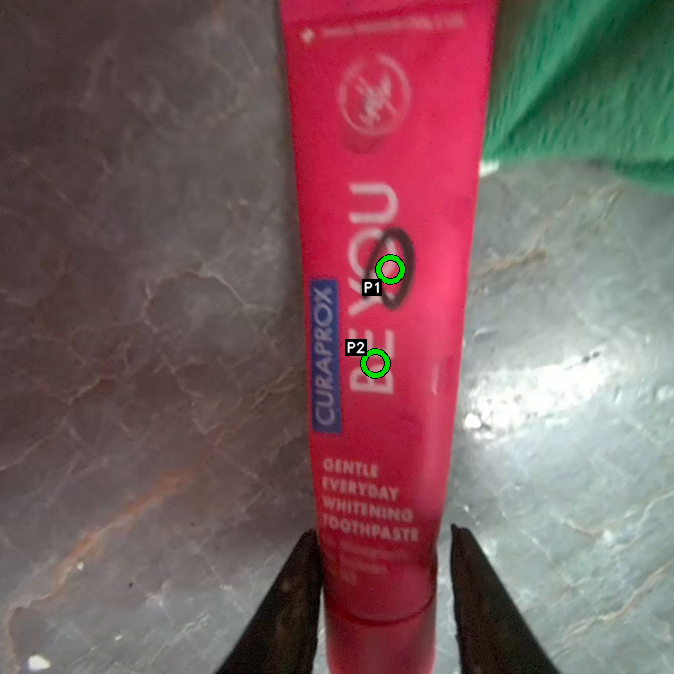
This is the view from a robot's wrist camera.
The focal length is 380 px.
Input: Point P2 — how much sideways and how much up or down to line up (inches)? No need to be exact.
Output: left: 0 and up: 2
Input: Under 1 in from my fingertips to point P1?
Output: nope
